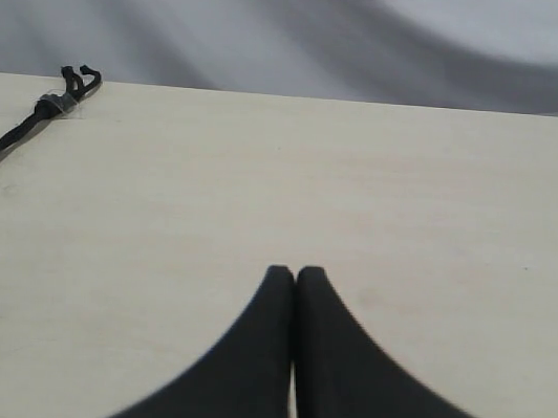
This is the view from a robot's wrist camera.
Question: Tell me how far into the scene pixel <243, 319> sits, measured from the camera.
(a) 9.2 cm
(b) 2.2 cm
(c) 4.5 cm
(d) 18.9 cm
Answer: (a) 9.2 cm

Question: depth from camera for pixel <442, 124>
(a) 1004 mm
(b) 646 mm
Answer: (b) 646 mm

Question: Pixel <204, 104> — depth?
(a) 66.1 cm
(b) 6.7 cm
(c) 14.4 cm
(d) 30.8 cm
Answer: (a) 66.1 cm

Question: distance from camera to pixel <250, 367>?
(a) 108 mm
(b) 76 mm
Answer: (b) 76 mm

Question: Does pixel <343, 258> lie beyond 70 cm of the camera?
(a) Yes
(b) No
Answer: (b) No

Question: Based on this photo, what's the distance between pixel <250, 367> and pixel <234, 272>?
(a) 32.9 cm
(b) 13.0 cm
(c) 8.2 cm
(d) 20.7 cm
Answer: (a) 32.9 cm

